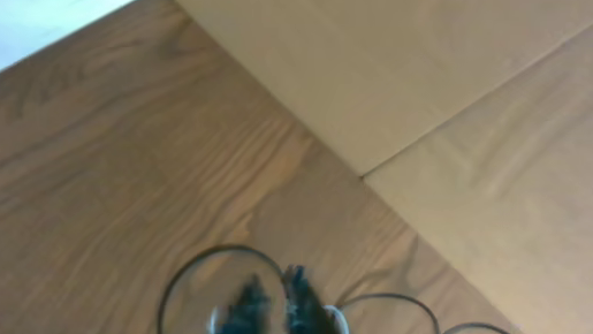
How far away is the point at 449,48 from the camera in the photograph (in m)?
0.356

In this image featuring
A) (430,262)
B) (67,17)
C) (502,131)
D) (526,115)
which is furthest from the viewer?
(430,262)

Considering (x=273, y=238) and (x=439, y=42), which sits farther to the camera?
(x=273, y=238)

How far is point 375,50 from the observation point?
1.332 feet

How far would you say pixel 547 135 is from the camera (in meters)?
0.352

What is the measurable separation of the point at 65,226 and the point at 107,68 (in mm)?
220

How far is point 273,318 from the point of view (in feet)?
1.433

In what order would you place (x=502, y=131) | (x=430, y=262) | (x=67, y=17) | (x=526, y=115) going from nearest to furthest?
(x=526, y=115) → (x=502, y=131) → (x=67, y=17) → (x=430, y=262)

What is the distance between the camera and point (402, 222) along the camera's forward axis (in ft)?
1.830

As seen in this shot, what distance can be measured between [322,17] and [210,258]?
1.002 ft

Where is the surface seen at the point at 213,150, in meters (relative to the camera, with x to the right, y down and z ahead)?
(-0.112, -0.022, 0.497)

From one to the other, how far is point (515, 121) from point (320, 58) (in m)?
0.218

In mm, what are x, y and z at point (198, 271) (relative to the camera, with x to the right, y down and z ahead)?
(-116, 123, 429)

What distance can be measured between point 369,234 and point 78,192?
37.8cm

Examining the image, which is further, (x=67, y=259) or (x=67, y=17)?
(x=67, y=17)

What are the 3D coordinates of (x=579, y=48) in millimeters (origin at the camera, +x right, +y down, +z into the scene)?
(210, -87, 296)

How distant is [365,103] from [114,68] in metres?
0.336

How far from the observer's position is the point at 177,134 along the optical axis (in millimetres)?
488

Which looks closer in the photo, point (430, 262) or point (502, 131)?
point (502, 131)

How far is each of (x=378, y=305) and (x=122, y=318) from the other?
0.314 meters

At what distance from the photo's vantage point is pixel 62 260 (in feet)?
1.249

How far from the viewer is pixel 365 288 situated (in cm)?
49.6

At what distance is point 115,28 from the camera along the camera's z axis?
0.516 meters
